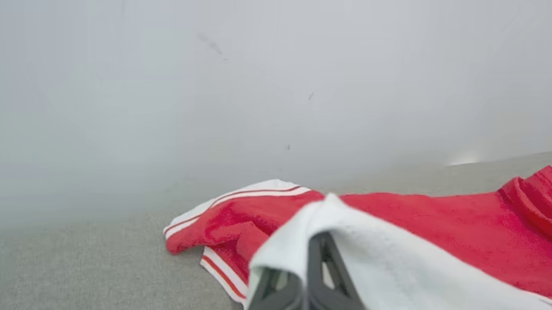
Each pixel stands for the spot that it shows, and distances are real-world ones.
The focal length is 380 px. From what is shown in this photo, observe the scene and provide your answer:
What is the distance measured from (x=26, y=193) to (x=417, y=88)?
65.1cm

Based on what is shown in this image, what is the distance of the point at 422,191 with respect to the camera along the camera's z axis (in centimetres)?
42.2

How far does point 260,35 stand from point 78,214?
1.262ft

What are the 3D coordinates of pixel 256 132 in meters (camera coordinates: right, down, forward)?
(-0.031, -0.036, 0.633)

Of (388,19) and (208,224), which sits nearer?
(208,224)

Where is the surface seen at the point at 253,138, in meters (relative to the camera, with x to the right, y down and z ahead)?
(-0.036, -0.026, 0.638)

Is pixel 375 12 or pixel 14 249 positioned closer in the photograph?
pixel 14 249

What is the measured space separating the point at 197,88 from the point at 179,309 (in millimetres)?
364

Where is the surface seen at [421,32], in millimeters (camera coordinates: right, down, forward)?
(238, -200, 634)

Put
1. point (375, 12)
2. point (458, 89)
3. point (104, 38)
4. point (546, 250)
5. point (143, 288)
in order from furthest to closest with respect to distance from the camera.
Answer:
point (458, 89)
point (375, 12)
point (104, 38)
point (546, 250)
point (143, 288)

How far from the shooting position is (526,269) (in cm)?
30.6

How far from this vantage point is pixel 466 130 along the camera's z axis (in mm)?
812

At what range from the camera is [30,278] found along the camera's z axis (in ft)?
0.905

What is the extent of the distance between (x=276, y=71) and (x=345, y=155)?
0.757ft

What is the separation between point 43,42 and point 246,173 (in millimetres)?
342

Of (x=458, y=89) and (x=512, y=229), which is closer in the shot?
(x=512, y=229)

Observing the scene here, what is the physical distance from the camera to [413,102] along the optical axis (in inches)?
28.04

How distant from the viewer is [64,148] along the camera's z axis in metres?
0.539

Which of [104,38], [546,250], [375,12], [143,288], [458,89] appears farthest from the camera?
[458,89]

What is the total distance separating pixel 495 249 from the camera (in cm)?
32.5

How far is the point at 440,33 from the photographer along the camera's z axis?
2.130 feet

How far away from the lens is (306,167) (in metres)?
0.712

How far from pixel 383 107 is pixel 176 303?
543 millimetres
